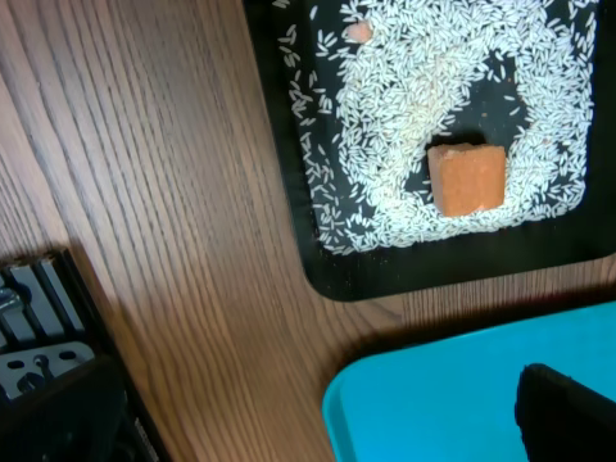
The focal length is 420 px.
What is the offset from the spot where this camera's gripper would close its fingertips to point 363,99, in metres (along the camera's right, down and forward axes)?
(0.029, -0.106, 0.133)

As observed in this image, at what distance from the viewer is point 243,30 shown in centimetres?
21.8

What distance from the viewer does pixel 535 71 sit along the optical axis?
221 millimetres

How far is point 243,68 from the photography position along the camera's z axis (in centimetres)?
22.6

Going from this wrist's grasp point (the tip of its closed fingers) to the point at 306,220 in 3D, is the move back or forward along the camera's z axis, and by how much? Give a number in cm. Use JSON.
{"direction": "forward", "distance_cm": 16.0}

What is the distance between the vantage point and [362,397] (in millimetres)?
318

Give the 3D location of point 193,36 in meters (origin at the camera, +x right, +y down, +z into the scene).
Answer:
(-0.060, -0.102, 0.220)

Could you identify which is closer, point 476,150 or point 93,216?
point 476,150

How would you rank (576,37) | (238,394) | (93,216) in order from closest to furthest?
(576,37), (93,216), (238,394)

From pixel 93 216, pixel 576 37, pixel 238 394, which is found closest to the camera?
pixel 576 37

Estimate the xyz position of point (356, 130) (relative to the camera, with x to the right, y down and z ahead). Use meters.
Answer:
(0.027, -0.057, 0.235)

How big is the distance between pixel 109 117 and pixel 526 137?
9.37 inches

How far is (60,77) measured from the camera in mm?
229

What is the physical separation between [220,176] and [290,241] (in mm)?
60

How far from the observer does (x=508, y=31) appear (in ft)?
0.70

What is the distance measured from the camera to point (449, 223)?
25.8cm

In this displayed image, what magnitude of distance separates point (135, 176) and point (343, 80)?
13.4 centimetres

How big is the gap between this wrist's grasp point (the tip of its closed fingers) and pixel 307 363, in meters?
0.22

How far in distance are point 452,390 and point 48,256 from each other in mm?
297

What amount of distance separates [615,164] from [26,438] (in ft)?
0.96

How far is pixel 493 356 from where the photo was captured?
302mm

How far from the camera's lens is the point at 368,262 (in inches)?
10.47

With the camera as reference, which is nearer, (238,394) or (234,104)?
(234,104)

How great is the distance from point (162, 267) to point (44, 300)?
0.07 m

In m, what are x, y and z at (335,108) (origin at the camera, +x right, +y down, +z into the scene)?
(0.015, -0.068, 0.230)

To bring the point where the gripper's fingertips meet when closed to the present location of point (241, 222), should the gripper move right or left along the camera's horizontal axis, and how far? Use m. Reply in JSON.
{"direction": "left", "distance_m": 0.043}

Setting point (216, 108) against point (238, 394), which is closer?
point (216, 108)
